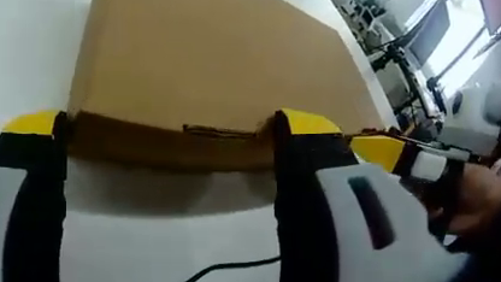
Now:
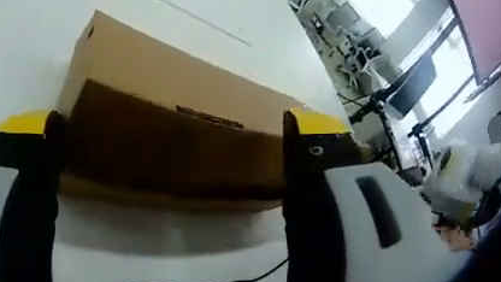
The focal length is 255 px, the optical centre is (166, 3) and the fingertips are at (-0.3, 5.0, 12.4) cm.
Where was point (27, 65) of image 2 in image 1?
[42, 15]
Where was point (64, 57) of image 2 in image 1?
out of view
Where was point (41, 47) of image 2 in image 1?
out of view
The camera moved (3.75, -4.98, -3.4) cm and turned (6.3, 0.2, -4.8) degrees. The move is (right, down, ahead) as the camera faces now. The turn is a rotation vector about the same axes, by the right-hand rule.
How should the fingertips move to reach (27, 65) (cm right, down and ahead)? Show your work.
Same point in image 1: (42, 15)
Lens distortion: too large to triangulate
Estimated depth ≈ 24.3 cm
Right of the camera ≈ -15.2 cm
Down from the camera ≈ 6.8 cm
From the fingertips = (right, down, depth) - fingertips = (-15.2, 6.8, 24.3) - (-0.3, 5.0, 12.4) = (-14.9, 1.8, 11.9) cm
Between the fingers? no
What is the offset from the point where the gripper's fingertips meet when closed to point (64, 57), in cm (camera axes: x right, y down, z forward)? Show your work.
Same point in image 1: out of view, so can't triangulate
Estimated depth ≈ 28.2 cm
Right of the camera ≈ -12.2 cm
Down from the camera ≈ 6.4 cm
From the fingertips = (right, down, depth) - fingertips = (-12.2, 6.4, 28.2) - (-0.3, 5.0, 12.4) = (-11.9, 1.4, 15.8) cm
Between the fingers? no
